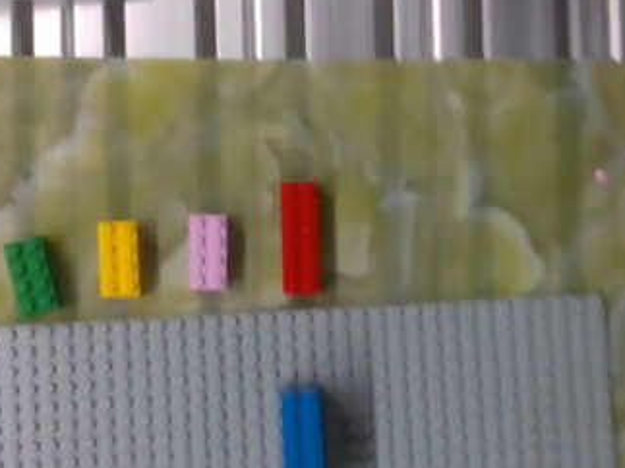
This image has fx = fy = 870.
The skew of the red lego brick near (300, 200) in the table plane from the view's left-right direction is 90 deg.
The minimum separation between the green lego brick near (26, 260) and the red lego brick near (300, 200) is 9 centimetres.
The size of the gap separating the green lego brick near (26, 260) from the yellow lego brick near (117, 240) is 2 centimetres.
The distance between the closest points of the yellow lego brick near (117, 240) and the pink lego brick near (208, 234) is 2 centimetres.
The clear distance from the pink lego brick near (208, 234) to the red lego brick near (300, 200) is 2 centimetres.
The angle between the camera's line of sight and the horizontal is 85 deg.
